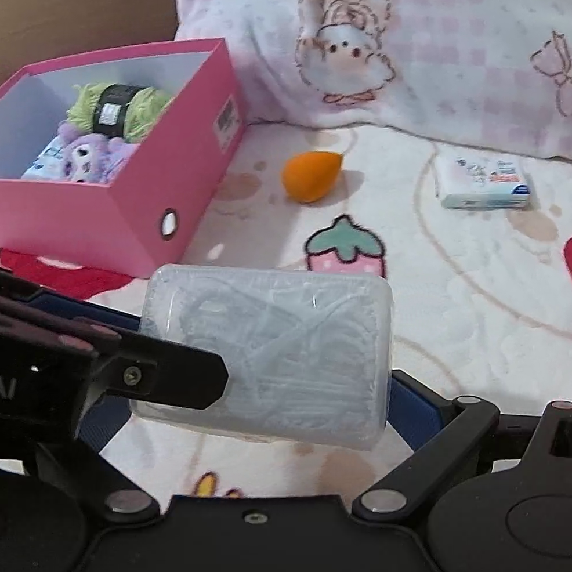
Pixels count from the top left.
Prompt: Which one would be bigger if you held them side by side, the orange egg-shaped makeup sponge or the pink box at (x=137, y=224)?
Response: The pink box

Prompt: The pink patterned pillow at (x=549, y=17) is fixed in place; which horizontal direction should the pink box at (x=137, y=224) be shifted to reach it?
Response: Right

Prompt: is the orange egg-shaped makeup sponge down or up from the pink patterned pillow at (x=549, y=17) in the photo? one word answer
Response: Down

